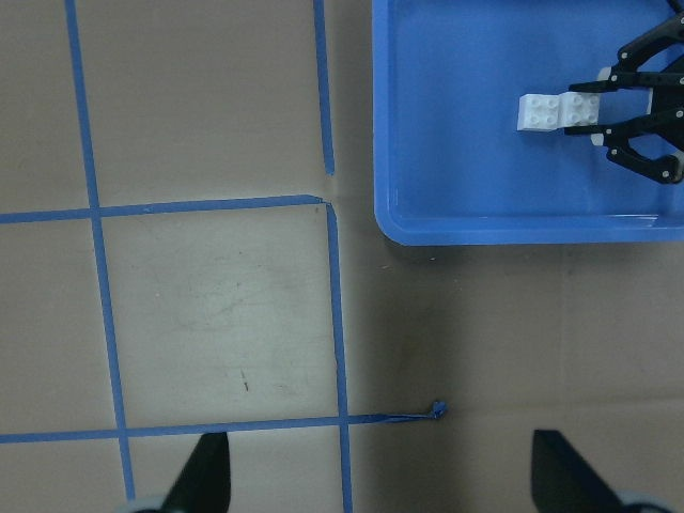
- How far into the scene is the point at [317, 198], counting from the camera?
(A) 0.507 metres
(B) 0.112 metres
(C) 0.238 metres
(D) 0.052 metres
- (A)
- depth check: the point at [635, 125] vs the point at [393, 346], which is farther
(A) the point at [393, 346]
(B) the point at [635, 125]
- (A)
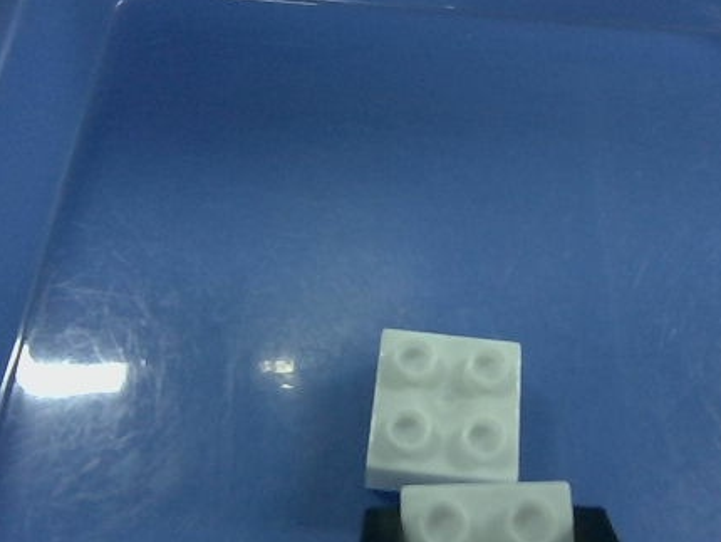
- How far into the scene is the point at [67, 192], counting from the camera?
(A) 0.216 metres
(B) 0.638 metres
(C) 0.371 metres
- (A)
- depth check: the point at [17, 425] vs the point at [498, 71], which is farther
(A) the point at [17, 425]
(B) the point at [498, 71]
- (B)
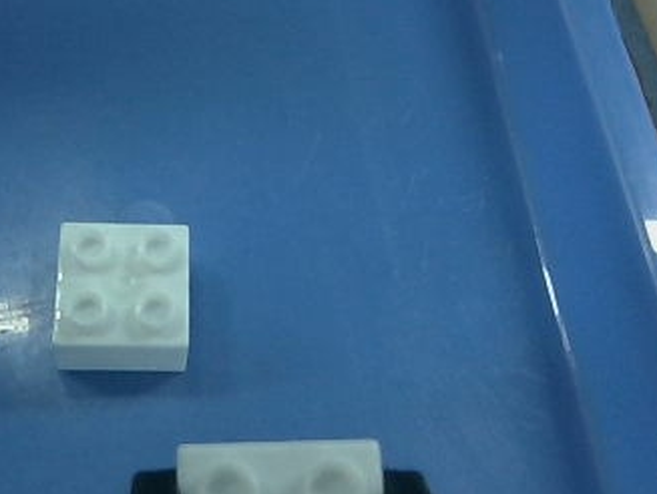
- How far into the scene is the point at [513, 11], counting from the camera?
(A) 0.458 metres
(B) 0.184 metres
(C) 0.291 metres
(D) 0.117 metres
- (C)
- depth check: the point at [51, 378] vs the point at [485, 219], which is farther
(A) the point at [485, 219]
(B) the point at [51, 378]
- (A)
